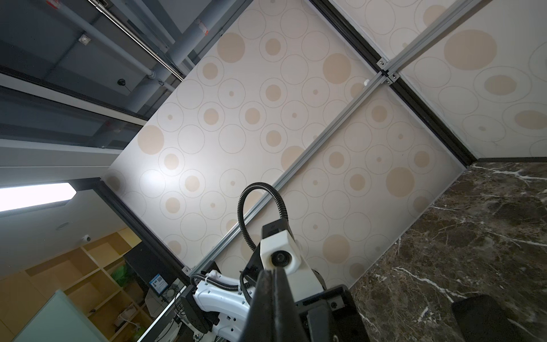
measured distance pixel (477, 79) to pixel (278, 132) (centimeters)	57.1
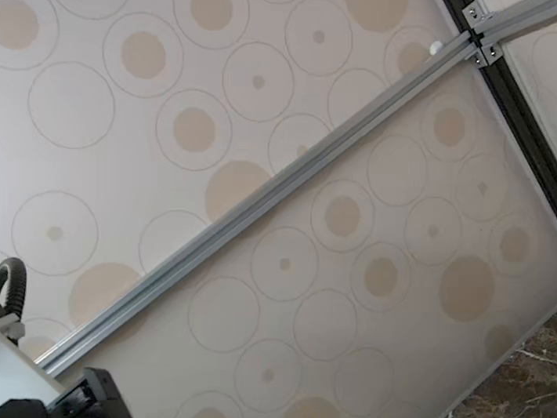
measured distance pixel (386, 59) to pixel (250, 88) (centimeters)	21.7
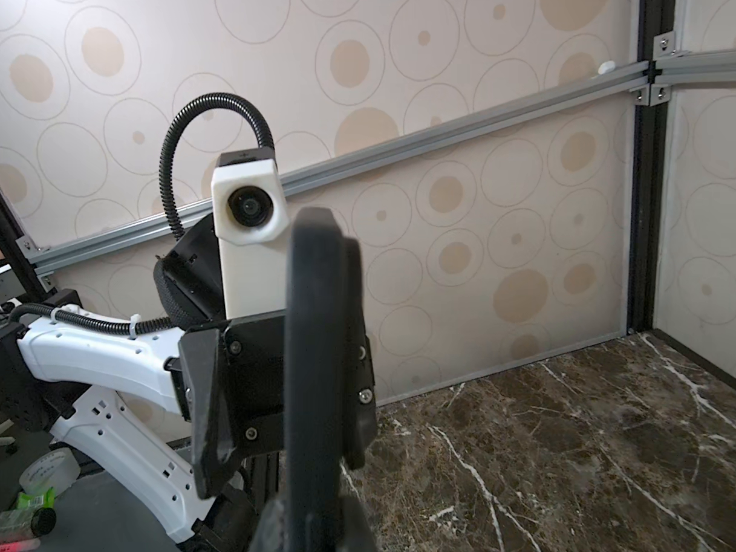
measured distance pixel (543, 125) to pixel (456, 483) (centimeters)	54.1
